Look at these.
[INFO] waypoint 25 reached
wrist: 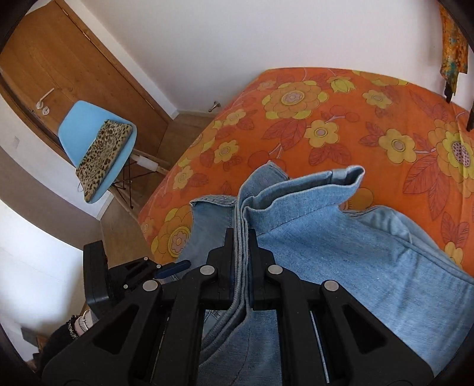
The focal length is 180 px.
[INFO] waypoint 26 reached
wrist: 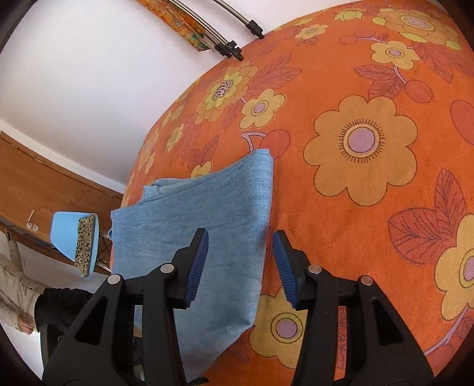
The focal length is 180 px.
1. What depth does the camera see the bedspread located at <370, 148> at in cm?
11.3
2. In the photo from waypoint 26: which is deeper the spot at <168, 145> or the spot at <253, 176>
spot at <168, 145>
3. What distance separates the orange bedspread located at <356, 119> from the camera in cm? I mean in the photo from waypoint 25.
27.0
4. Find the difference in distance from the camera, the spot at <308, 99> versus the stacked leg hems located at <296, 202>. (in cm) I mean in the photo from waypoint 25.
22.4
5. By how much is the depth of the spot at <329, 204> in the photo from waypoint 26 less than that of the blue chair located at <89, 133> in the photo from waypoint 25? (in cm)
59.5
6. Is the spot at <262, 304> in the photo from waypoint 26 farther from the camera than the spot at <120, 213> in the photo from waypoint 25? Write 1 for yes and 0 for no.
0
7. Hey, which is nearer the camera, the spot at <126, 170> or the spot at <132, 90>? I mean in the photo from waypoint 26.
spot at <132, 90>
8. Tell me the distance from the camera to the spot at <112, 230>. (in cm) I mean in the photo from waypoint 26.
39.6
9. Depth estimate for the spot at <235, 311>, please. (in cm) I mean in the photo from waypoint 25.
7.8
